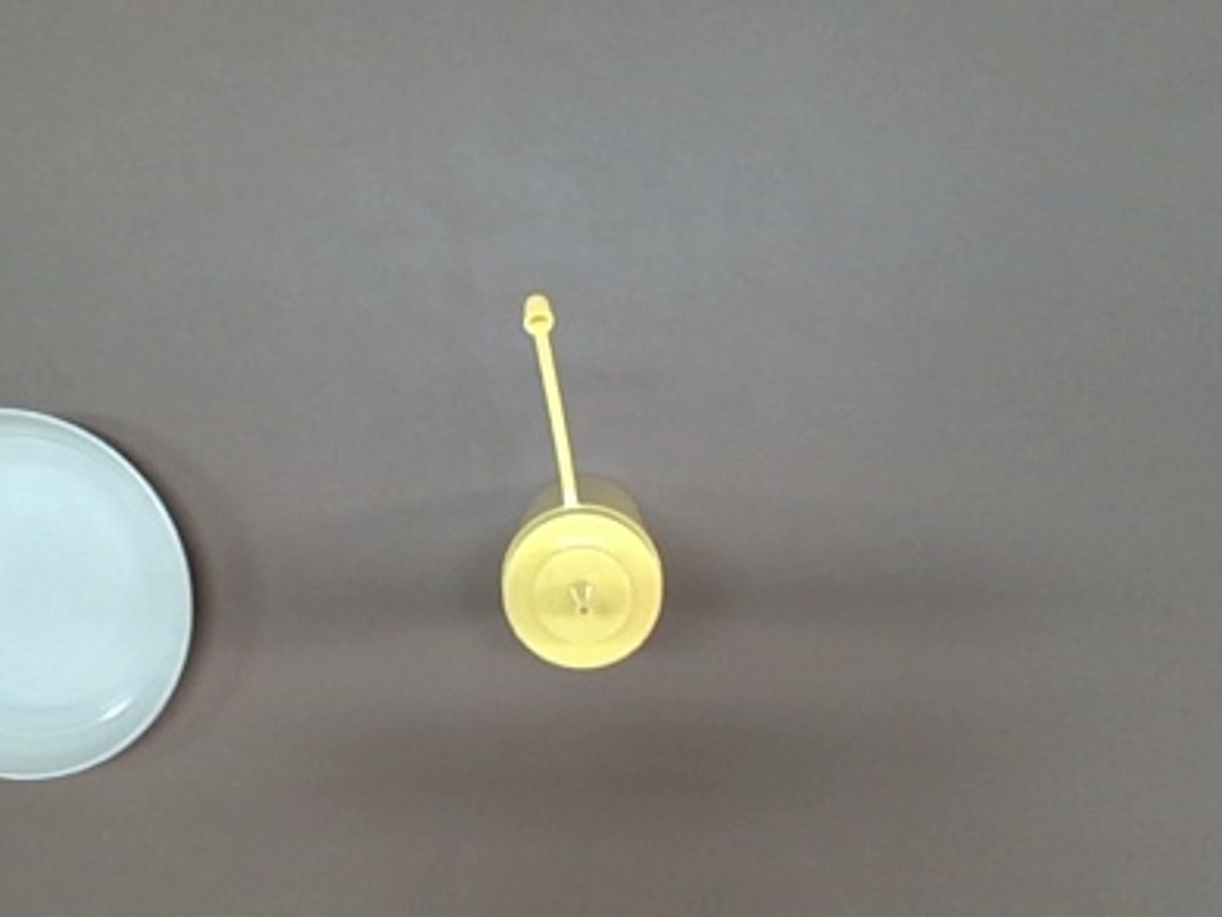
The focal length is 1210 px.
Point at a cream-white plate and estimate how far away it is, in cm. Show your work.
Position in the image: (10, 578)
Edge pixels: (10, 410), (10, 778)
Size in pixels = 778 - 410 = 368 px
Real size ≈ 19.8 cm
Depth = focal length * real size / size in pixels = 1210 * 19.8 / 368 = 65.1 cm
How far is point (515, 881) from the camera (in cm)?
65.9
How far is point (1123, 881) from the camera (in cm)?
63.2
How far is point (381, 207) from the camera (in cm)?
60.8
